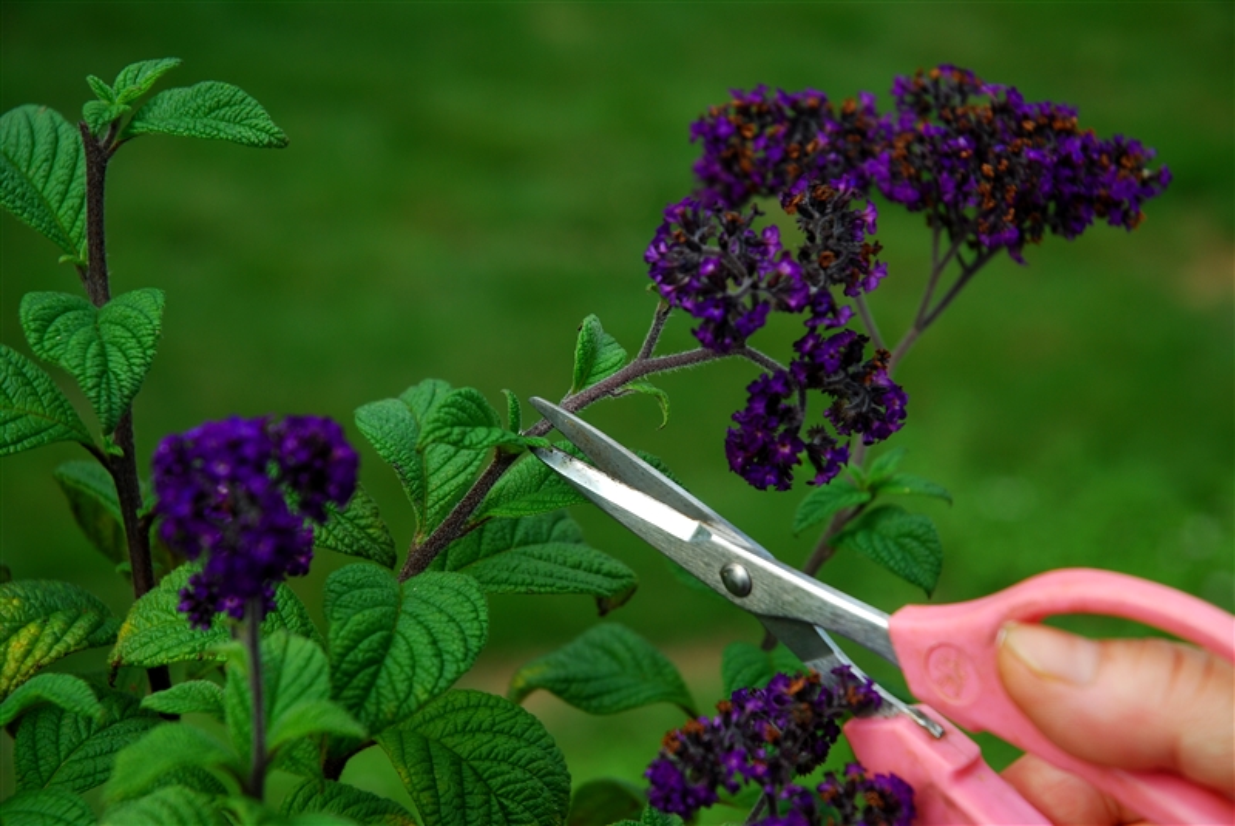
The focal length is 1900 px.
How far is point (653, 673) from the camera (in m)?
0.460
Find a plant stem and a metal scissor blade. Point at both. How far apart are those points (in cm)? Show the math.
Plant stem: pixel (125, 420), depth ≈ 38.1 cm
Metal scissor blade: pixel (638, 473), depth ≈ 38.3 cm
Gap across the image ≈ 10.3 cm
Depth gap = 38.3 − 38.1 = 0.2 cm
Distance = √(gap across the image² + depth gap²) = √(10.3² + 0.2²) = 10.3 cm
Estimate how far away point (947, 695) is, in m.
0.351
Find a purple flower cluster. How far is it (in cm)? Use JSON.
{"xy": [1005, 164], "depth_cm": 45.1}
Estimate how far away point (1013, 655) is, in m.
0.339
